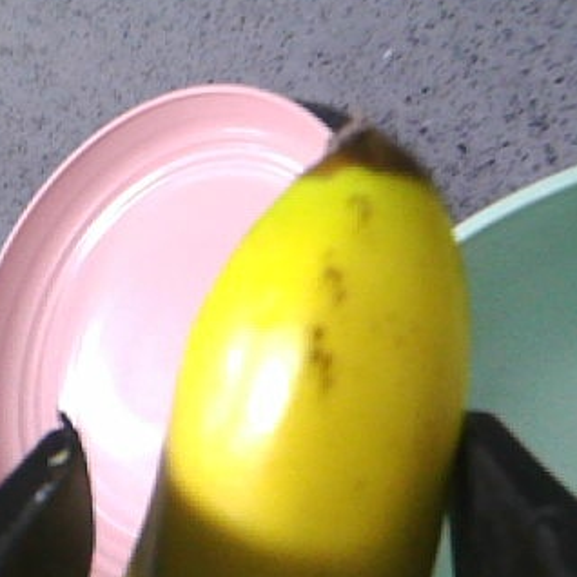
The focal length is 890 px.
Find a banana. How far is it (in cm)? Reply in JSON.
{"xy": [278, 576], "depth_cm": 9.3}
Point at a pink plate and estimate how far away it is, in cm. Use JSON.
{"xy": [109, 262], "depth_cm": 37.4}
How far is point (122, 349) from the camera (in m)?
0.35
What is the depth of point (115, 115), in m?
0.42
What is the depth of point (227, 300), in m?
0.10
